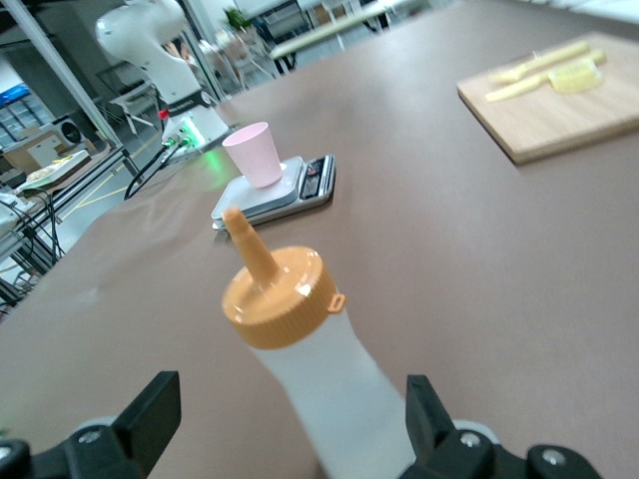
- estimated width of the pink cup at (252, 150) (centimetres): 6
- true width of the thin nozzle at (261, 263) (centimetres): 1
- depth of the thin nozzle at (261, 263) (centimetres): 17
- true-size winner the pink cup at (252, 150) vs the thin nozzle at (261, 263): pink cup
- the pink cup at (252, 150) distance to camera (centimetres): 57
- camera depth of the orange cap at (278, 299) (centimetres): 17
